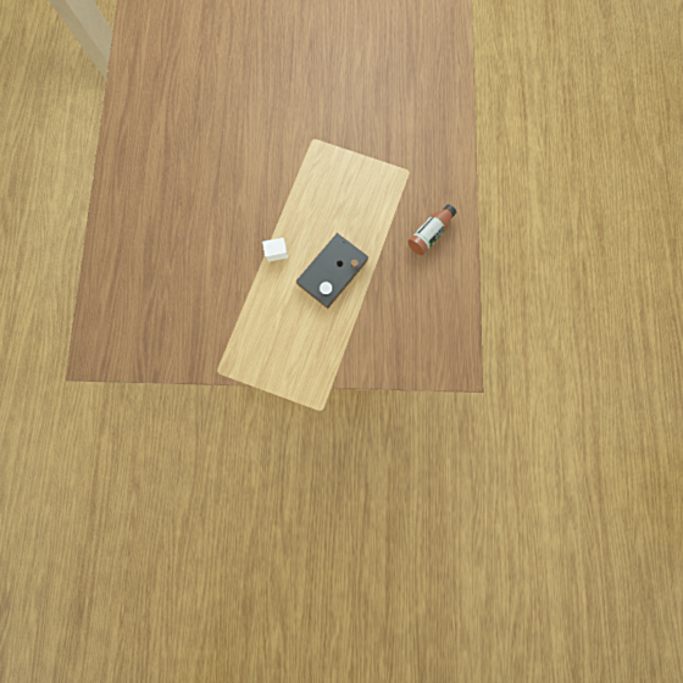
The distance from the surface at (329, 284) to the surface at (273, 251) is 148 mm.
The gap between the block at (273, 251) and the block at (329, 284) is 57 mm.
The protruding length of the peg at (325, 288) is 12 mm.
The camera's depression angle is 81 deg.
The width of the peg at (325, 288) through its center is 26 mm.
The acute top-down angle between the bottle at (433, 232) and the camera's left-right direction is 47 deg.
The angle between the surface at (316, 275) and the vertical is 90 deg.
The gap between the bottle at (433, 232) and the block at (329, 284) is 98 mm.
